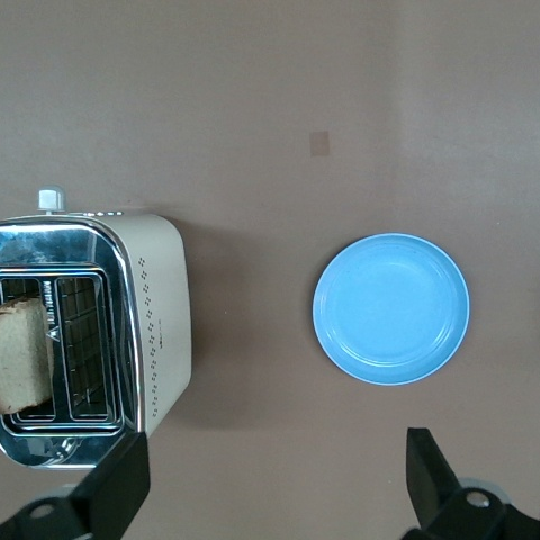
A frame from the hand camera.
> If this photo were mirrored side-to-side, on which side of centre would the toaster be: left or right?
right
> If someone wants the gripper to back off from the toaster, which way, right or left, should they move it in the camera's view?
right
